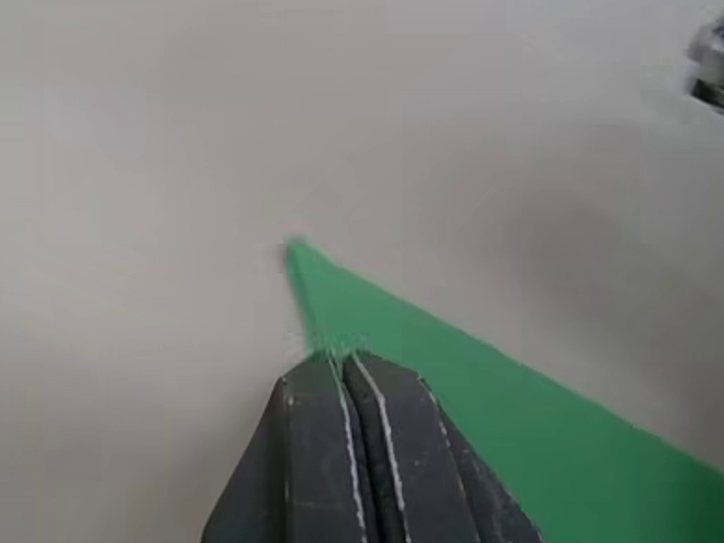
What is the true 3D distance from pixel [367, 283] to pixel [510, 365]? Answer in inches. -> 1.0
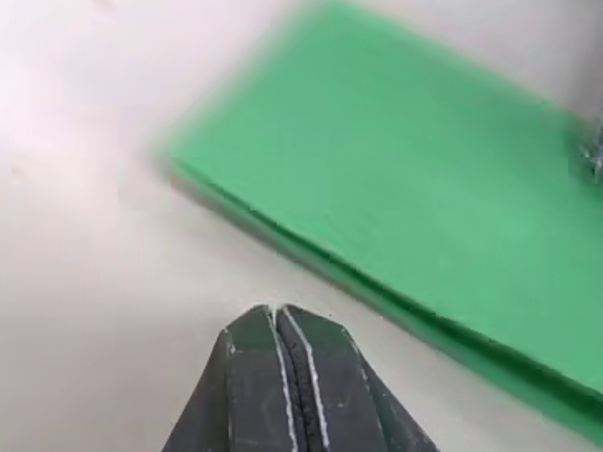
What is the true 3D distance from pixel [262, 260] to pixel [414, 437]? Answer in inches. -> 2.9
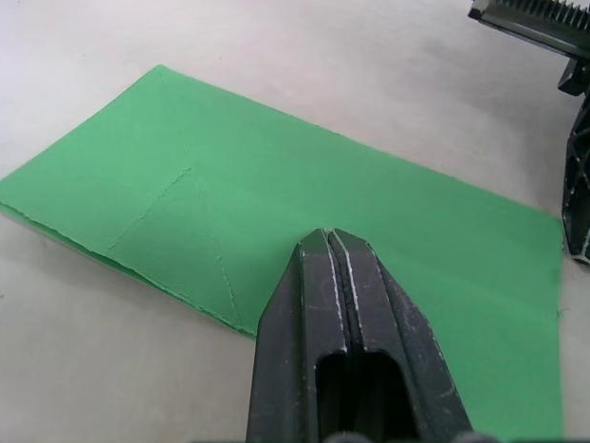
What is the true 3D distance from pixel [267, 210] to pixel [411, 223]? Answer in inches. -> 1.7
